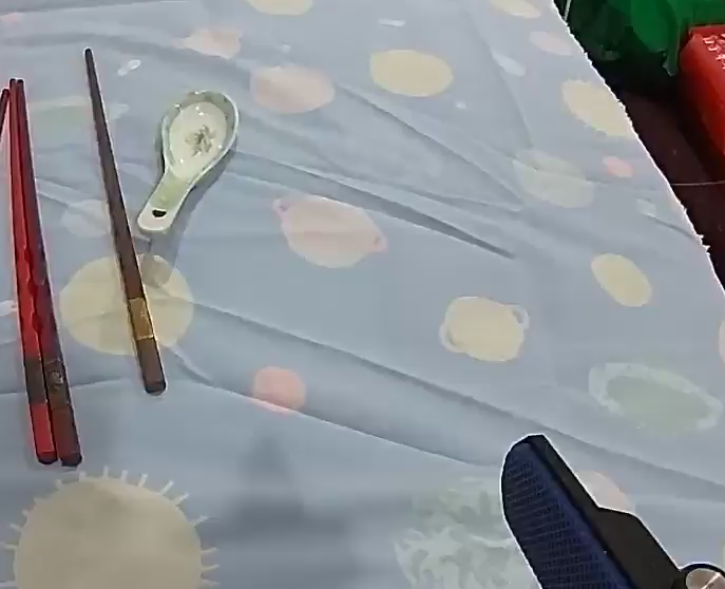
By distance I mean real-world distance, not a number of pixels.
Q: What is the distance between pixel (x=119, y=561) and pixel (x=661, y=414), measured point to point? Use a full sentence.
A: Going straight from pixel (x=119, y=561) to pixel (x=661, y=414) covers 225mm.
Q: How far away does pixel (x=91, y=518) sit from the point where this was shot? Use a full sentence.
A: Measured from the camera, pixel (x=91, y=518) is 191mm away.
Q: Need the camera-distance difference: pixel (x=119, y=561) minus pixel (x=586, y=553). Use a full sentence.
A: Pixel (x=119, y=561) sits deeper in the scene than pixel (x=586, y=553), by 98mm.
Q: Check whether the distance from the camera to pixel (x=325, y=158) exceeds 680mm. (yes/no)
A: No.
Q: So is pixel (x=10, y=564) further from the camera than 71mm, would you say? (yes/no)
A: Yes.
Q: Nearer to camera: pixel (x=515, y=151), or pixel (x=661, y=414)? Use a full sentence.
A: In the depth comparison of pixel (x=515, y=151) and pixel (x=661, y=414), the closer one is pixel (x=661, y=414).
